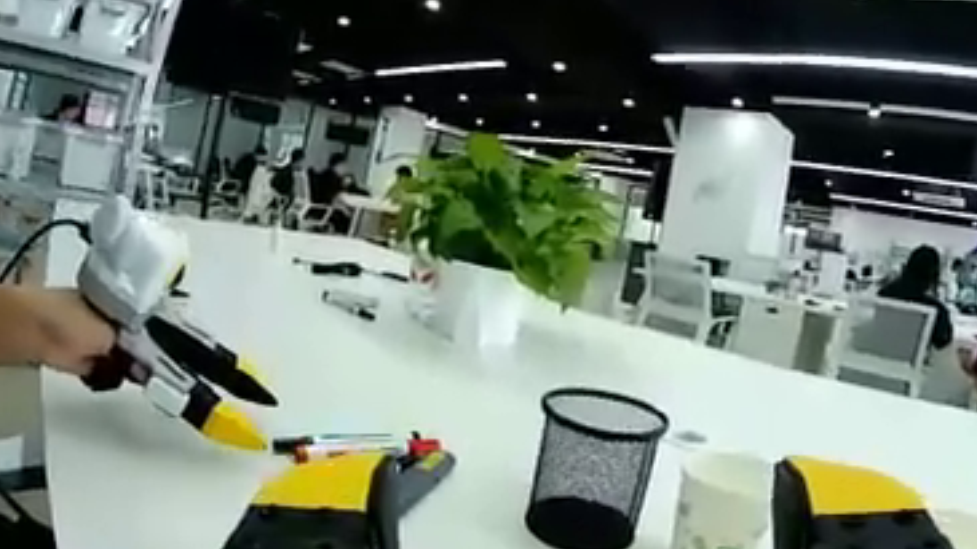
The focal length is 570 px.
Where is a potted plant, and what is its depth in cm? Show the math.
Position in the image: (499, 218)
Edge pixels: (438, 271), (584, 181)
Apparent size = √((584 − 438)² + (271 − 181)²) = 172 px
Real size ≈ 26.8 cm
Distance from the camera = focal length × real size ÷ apparent size = 570 × 26.8 ÷ 172 = 88.8 cm
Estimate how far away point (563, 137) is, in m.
5.411
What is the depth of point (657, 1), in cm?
400.2
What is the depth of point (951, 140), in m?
4.946
